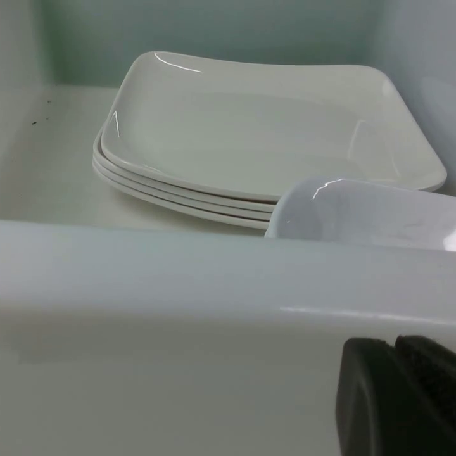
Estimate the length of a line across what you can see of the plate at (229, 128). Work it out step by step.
Physical size ≈ 23.5 cm
Opposite edges: (107, 119), (427, 142)
Size in the image = √((427 − 107)² + (142 − 119)²) = 321 px
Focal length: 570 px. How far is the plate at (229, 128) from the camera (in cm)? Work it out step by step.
Distance = focal length × physical size ÷ size in the image = 570 × 23.5 ÷ 321 = 41.7 cm
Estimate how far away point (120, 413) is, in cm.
15.9
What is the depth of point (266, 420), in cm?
15.0
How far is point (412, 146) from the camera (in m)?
0.417
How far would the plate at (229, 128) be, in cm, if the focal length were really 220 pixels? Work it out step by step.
Distance = focal length × physical size ÷ size in the image = 220 × 23.5 ÷ 321 = 16.1 cm
